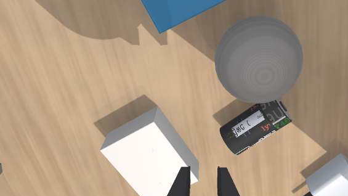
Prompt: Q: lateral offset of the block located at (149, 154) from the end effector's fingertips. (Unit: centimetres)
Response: 4.2 cm left

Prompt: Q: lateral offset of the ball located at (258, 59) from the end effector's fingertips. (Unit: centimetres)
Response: 3.1 cm right

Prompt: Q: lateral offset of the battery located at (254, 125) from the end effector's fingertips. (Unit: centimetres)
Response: 3.7 cm right

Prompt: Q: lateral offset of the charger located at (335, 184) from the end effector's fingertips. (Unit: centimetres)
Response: 10.8 cm right

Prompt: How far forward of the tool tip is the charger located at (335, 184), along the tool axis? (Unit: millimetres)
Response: Approx. 81 mm

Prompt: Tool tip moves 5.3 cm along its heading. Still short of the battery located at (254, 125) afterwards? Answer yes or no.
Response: Yes

